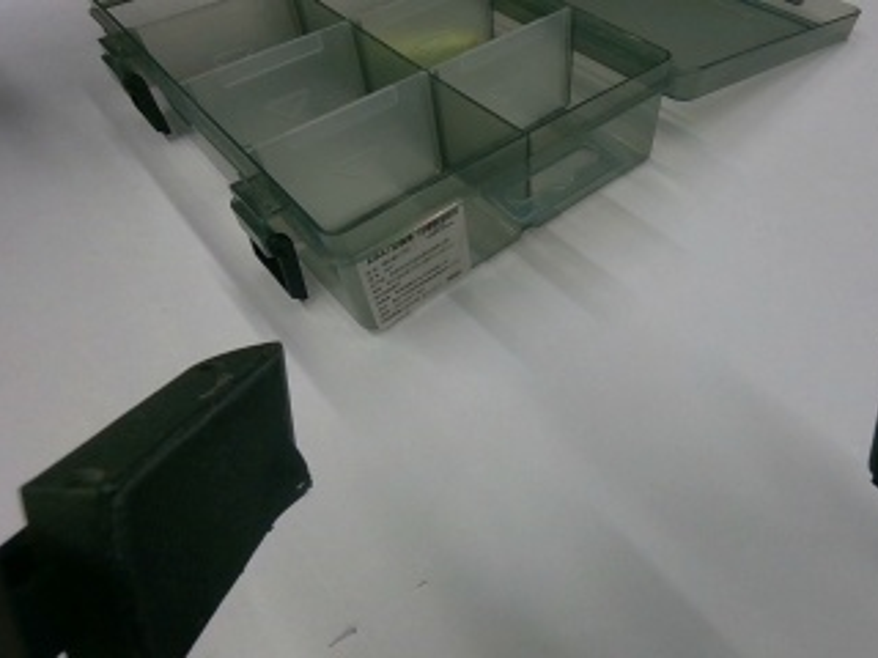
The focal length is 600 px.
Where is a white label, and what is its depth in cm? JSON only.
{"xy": [404, 272], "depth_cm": 16.9}
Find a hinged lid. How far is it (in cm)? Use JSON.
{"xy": [728, 39], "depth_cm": 28.0}
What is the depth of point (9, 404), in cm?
16.6
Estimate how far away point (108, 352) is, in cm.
17.7
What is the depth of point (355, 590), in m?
0.135
